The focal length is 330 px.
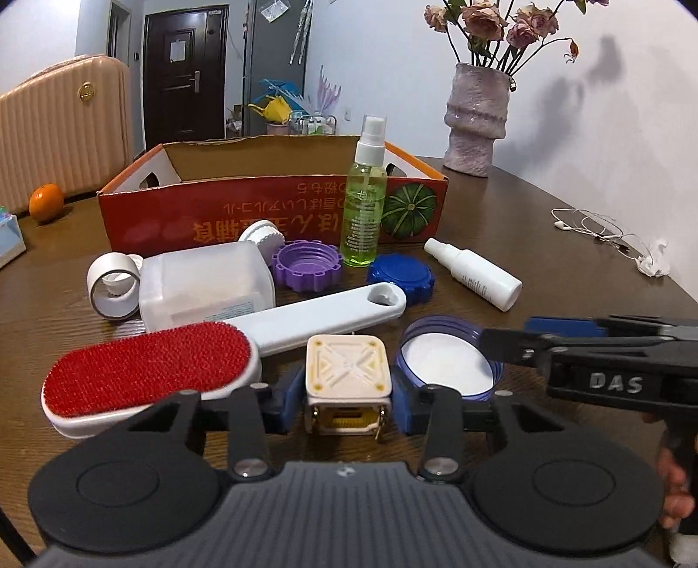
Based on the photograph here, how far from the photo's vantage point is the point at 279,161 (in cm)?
45.7

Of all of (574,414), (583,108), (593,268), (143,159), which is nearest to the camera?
(574,414)

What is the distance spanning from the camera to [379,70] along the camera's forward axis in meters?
1.349

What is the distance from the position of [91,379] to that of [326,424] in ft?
0.404

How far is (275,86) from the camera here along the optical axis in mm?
2205

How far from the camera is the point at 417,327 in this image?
215 millimetres

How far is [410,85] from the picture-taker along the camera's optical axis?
114.9cm

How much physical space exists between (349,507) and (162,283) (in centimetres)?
17.5

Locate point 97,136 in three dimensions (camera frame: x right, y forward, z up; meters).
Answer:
(-0.392, 0.357, 0.242)

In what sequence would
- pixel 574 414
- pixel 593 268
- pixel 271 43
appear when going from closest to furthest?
pixel 574 414 → pixel 593 268 → pixel 271 43

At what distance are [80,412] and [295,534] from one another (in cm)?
14.1

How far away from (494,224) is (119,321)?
0.447m

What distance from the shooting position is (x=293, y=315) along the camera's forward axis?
0.192m

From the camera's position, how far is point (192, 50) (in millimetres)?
3172

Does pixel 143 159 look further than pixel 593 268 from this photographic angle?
No

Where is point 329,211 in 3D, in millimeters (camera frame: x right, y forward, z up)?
(-16, 286, 71)

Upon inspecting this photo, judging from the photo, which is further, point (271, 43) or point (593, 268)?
point (271, 43)

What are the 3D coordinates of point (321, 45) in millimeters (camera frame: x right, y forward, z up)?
(-206, 2038, 1929)

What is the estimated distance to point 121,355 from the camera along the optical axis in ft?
0.459

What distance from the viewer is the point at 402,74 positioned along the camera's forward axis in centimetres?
118.1

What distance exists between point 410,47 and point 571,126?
87.0cm

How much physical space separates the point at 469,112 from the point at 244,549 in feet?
2.309

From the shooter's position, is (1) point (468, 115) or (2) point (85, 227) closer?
(2) point (85, 227)
